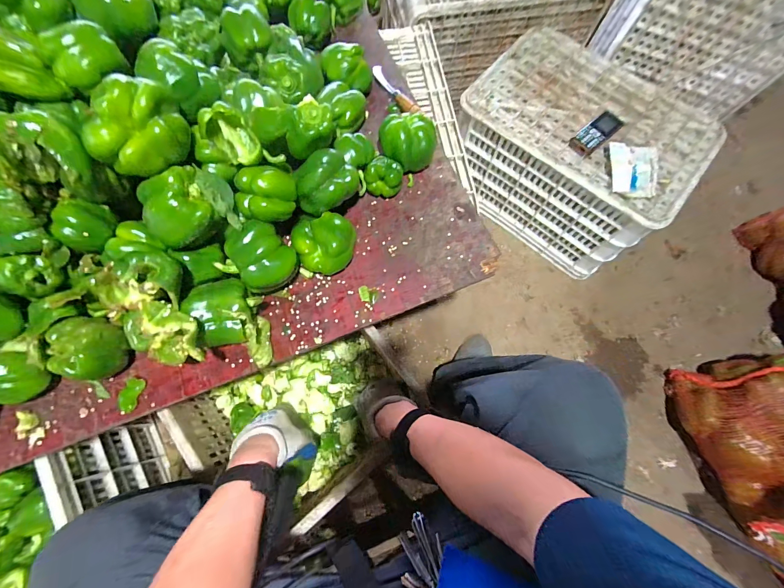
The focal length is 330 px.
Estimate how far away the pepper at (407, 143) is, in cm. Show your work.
Edge pixels: (407, 112), (407, 173)
Physical size ≈ 10.4 cm
Size in the image = 173 - 112 = 61 px
Distance from the camera = focal length × physical size / size in the image = 330 × 10.4 / 61 = 56.3 cm
